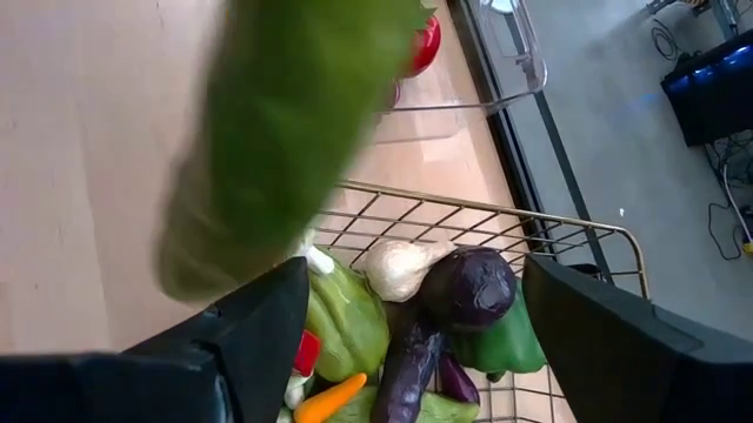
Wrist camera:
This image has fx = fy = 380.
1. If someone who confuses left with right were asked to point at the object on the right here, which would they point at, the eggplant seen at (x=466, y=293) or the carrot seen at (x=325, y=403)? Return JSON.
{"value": "the carrot"}
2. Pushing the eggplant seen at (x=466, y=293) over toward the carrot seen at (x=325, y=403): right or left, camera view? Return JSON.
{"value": "left"}
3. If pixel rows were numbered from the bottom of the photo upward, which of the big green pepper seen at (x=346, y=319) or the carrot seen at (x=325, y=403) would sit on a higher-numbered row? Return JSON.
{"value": "the big green pepper"}
